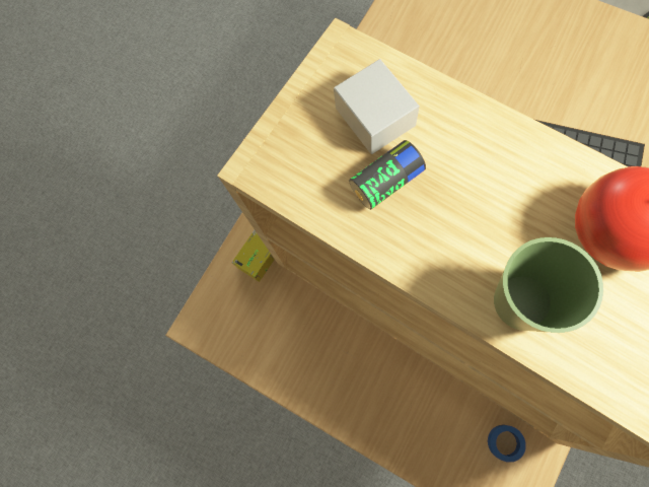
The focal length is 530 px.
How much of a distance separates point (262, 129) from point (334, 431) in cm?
46.0

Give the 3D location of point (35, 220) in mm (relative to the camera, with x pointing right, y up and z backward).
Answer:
(-1020, 81, -1871)

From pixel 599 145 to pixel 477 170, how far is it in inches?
18.17

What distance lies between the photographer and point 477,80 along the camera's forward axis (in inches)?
35.21

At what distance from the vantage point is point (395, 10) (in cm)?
94.5

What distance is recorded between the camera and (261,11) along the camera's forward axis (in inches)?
80.30

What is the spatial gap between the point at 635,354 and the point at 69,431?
1696 mm

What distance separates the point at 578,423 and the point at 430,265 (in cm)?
27.3

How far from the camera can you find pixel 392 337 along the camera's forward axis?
2.581 feet

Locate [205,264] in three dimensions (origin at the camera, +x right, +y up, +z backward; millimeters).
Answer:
(-400, -70, -1777)

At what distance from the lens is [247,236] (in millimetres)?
850

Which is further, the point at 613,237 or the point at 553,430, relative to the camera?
the point at 553,430

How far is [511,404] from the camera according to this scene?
2.407ft

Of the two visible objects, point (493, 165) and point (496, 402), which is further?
point (496, 402)

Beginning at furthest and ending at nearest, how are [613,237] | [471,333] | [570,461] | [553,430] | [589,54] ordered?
[570,461] → [589,54] → [553,430] → [471,333] → [613,237]

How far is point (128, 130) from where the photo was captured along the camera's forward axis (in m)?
1.942

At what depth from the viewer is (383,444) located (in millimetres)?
748

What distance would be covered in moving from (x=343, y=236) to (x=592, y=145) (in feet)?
1.830

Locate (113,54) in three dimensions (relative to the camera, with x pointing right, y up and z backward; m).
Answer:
(-0.815, 0.729, -2.039)

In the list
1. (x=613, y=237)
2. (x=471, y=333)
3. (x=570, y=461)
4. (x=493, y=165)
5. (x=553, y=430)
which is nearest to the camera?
(x=613, y=237)

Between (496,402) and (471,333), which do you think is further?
(496,402)

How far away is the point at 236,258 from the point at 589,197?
521mm

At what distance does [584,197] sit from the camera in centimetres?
42.0
